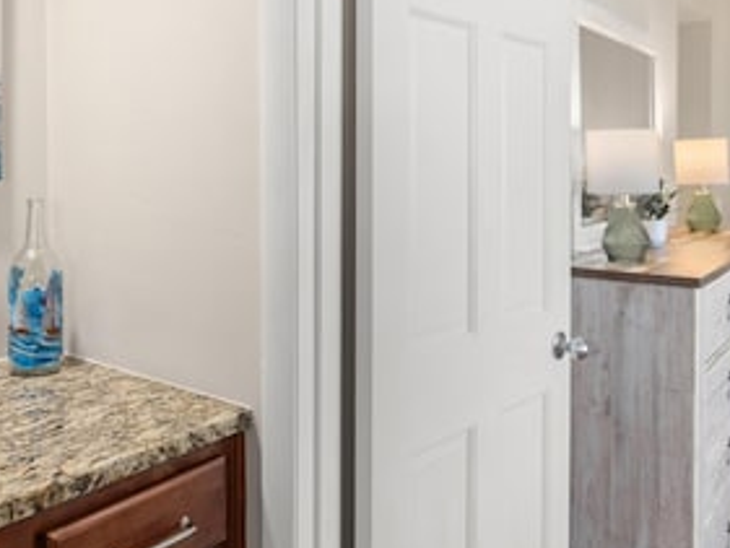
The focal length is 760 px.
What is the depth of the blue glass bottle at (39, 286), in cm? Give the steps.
Opposite edges: (36, 198), (35, 375)
Real size ≈ 33.7 cm
Size in the image = sqrt((36 - 35)^2 + (375 - 198)^2) = 177 px
Depth = focal length * real size / size in the image = 760 * 33.7 / 177 = 144.7 cm
